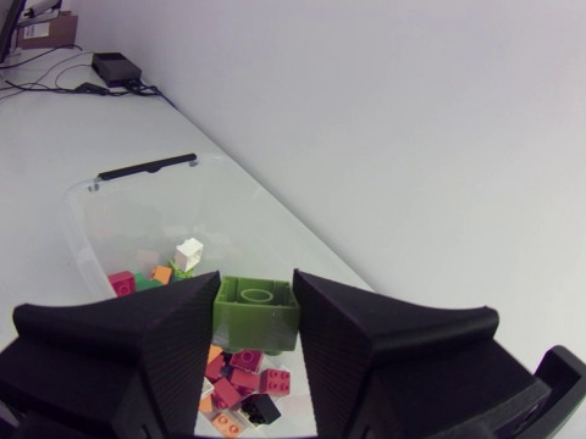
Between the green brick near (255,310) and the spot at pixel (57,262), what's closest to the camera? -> green brick near (255,310)
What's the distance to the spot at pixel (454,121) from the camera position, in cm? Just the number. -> 36.5
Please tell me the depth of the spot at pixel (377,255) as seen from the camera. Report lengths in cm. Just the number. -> 52.1
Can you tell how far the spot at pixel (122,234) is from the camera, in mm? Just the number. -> 243
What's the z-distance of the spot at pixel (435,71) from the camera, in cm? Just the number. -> 34.9
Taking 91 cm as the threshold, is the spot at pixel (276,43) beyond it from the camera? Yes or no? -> no
